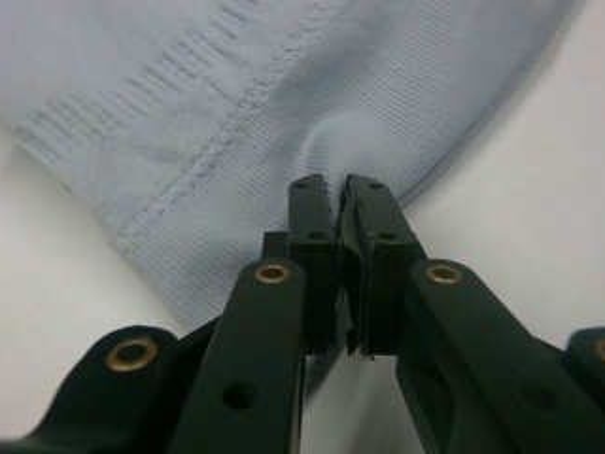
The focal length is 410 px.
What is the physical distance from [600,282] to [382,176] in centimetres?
6.0

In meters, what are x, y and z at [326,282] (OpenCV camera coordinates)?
(0.005, 0.011, 0.083)

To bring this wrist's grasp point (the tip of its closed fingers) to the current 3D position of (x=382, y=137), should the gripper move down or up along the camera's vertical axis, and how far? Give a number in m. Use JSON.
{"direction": "up", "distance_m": 0.027}

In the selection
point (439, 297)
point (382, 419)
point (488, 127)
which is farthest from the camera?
point (488, 127)

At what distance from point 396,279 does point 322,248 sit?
16 millimetres

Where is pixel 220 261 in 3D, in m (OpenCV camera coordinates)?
(-0.020, 0.009, 0.101)

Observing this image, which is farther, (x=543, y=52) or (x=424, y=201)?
(x=543, y=52)

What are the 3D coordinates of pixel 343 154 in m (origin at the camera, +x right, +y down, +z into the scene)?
(0.011, -0.020, 0.112)

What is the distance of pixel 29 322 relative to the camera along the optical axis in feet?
0.387

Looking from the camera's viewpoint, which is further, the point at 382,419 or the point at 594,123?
the point at 594,123

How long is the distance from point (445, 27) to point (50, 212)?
140 mm

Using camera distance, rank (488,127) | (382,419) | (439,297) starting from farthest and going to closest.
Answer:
(488,127), (382,419), (439,297)

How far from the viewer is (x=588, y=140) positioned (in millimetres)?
120

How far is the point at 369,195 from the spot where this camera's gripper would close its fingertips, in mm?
18

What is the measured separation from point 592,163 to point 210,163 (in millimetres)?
108

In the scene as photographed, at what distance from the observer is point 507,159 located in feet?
0.396

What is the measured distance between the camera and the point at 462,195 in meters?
0.117

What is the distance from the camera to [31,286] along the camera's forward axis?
123 mm

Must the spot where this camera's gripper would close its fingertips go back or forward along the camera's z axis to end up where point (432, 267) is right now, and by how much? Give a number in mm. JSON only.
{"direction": "back", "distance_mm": 36}

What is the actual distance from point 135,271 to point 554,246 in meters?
0.110

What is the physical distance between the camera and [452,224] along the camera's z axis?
4.48 inches

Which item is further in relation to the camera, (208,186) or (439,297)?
(208,186)

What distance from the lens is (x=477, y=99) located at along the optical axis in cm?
11.7

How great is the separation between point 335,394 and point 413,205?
5.1 cm

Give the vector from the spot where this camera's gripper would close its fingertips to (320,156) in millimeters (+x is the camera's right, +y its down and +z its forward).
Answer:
(-6, -22, 1)

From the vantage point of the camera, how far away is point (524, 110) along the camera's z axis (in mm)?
127

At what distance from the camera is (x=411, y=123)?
4.50 inches
